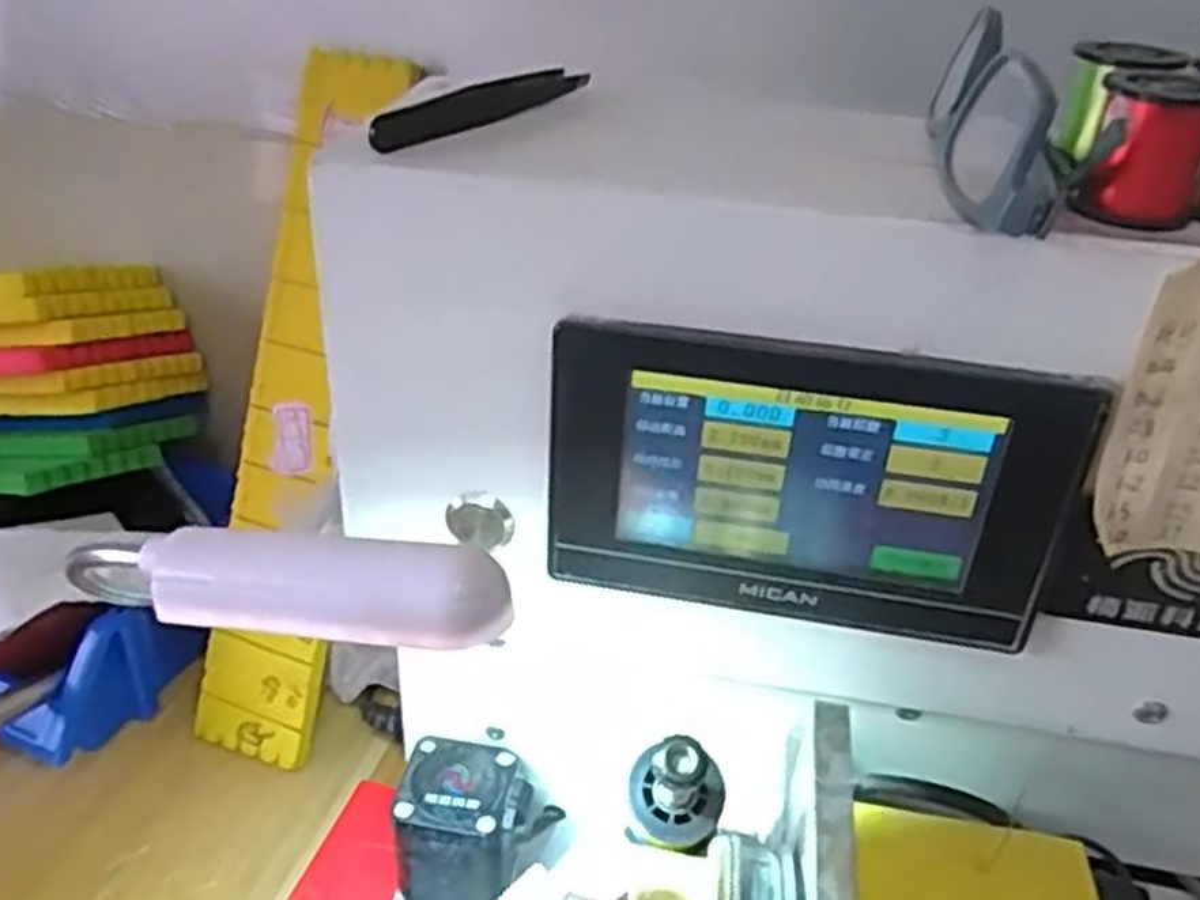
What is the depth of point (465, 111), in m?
0.290
